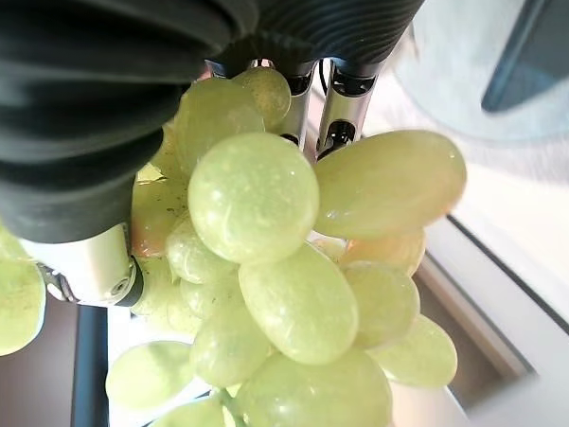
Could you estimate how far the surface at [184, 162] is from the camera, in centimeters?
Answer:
7.7 centimeters
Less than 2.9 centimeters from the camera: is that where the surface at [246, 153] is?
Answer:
Nope
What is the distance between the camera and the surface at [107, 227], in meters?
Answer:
0.057 meters
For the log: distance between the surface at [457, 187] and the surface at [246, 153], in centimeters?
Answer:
8.0 centimeters
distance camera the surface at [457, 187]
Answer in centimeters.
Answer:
10.5 centimeters
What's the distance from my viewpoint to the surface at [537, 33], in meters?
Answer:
0.452 meters
